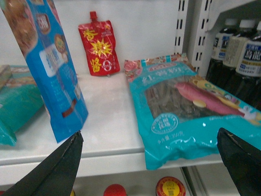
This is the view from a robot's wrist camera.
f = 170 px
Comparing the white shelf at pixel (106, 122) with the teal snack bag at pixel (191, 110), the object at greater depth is the white shelf.
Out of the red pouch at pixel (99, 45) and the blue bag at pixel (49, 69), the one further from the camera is the red pouch.
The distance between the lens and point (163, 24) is 482 mm.
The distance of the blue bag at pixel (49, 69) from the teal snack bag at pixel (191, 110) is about 214 mm.
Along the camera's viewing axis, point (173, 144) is 215 mm out.
